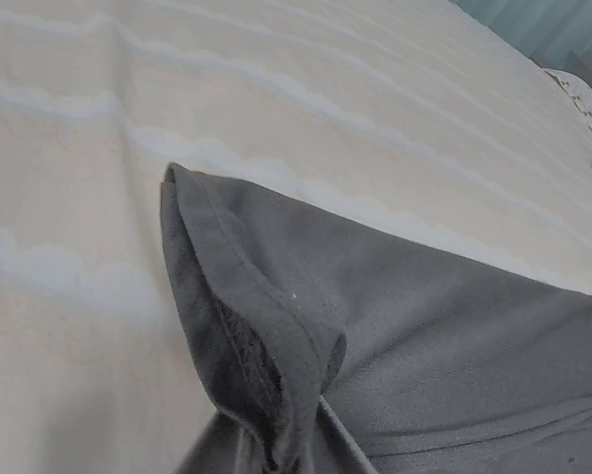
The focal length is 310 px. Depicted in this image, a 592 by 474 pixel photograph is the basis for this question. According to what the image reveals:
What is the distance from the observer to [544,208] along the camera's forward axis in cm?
27.7

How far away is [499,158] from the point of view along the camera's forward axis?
11.13 inches

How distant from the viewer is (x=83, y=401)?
0.244 feet

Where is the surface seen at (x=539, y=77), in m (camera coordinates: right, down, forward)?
(0.889, -0.563, 0.883)

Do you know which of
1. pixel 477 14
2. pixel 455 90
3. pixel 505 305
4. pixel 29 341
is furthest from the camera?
pixel 477 14

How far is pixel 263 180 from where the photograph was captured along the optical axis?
14.6 cm

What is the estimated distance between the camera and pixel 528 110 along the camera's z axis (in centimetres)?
46.7

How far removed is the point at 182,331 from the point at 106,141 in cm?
8.7

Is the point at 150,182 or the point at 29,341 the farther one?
the point at 150,182

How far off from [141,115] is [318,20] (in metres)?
0.23

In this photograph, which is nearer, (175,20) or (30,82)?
(30,82)

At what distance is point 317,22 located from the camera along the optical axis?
0.27 metres

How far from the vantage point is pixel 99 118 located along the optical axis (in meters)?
0.12

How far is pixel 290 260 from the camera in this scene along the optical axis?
0.430 feet

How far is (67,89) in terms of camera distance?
0.399 ft

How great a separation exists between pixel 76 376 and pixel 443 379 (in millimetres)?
157

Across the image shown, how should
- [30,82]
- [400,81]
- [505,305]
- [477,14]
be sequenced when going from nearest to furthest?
[30,82] < [505,305] < [400,81] < [477,14]

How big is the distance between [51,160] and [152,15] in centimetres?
14.9

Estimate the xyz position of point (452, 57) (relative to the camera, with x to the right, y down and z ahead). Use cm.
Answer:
(24.3, -27.0, 40.9)

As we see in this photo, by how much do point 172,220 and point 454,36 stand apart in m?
0.67

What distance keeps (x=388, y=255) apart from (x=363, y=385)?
0.07 meters

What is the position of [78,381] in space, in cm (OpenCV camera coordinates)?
(-6.5, 4.5, 7.6)

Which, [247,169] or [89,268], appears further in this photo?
[247,169]
